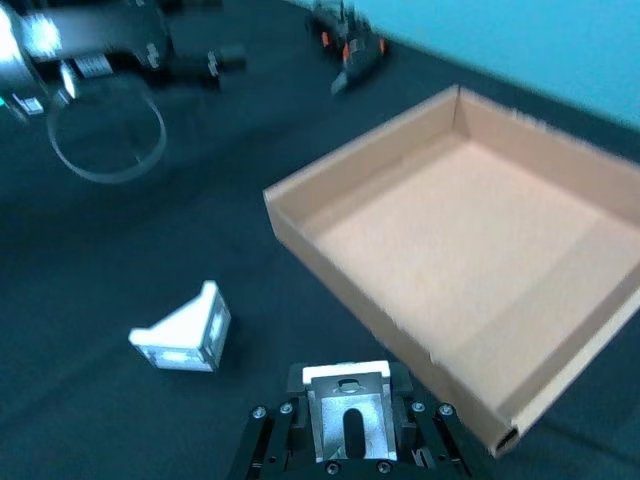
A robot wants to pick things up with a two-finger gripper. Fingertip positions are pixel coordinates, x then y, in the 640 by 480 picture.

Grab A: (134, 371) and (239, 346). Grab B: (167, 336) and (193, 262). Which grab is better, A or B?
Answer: A

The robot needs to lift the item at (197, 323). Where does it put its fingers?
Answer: [[133, 375], [243, 298]]

